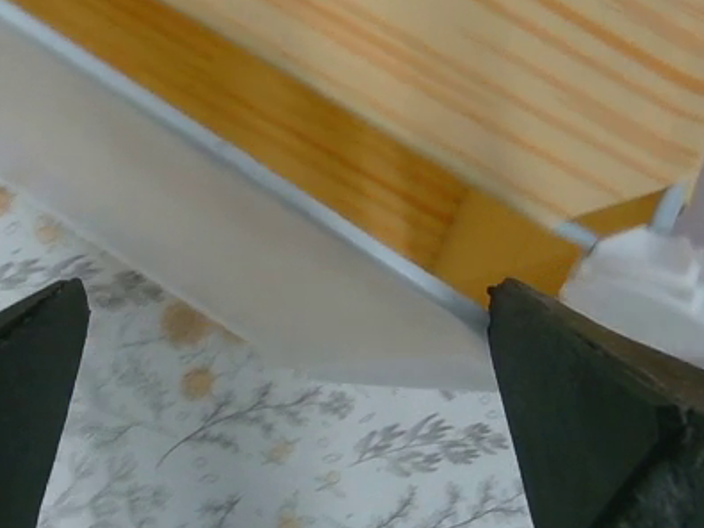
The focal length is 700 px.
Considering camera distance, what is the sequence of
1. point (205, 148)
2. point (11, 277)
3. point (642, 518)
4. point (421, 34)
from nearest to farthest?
1. point (642, 518)
2. point (205, 148)
3. point (421, 34)
4. point (11, 277)

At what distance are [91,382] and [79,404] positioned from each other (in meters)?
0.015

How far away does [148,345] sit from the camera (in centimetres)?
43.9

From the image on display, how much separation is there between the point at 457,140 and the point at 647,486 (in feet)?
0.294

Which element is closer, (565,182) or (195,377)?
(565,182)

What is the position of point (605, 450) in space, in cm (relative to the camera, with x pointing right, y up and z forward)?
(3.3, -2.5, 9.8)

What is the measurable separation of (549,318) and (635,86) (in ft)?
0.276

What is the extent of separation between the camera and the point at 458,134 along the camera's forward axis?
15.8cm

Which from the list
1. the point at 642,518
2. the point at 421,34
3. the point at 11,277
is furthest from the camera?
the point at 11,277

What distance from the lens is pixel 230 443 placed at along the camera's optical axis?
0.445 meters

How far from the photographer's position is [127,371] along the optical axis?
433mm

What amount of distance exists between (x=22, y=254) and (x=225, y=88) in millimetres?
206

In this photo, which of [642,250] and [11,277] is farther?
[11,277]

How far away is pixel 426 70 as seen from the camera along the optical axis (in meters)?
0.159

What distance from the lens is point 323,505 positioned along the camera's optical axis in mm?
457

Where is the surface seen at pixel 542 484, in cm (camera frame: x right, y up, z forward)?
(3.1, -3.6, 12.2)

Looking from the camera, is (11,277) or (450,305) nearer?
(450,305)

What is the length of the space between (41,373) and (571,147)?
12.4cm

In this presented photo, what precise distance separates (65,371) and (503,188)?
0.329 feet

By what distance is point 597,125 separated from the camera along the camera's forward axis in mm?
168

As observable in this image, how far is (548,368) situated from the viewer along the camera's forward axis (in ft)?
0.385

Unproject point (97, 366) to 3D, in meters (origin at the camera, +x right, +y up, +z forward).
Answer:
(-0.159, -0.064, 0.428)

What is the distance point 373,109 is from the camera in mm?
154
